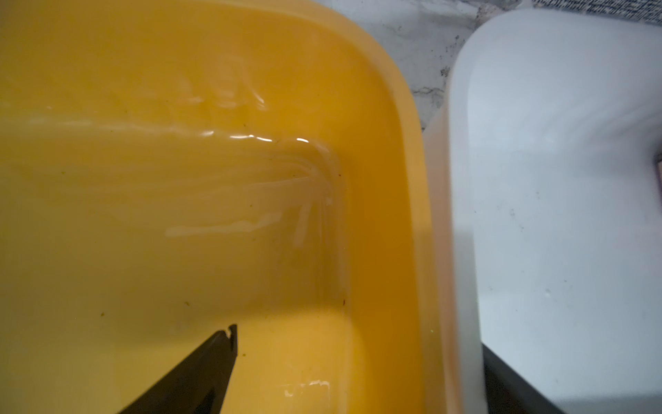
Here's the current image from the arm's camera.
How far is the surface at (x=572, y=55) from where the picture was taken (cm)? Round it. Approx. 12 centimetres.
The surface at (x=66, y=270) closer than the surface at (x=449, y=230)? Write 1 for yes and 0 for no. 0
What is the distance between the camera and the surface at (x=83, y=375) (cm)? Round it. Approx. 11 centimetres.
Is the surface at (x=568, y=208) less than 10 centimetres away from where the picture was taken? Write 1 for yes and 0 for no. 0
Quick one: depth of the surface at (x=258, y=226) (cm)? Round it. Approx. 13 centimetres.
